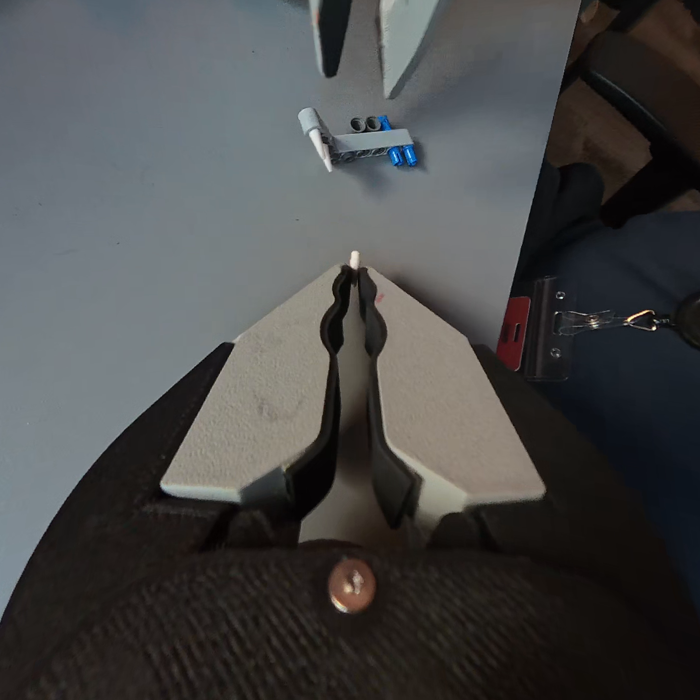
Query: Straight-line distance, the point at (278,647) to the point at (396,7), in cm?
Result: about 15.1 centimetres
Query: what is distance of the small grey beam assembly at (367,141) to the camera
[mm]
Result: about 167 millimetres
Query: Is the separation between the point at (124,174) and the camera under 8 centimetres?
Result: no
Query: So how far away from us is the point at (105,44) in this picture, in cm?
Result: about 14.2 centimetres
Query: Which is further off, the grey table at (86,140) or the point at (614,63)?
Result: the point at (614,63)
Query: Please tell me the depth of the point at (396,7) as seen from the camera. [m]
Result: about 0.109 metres
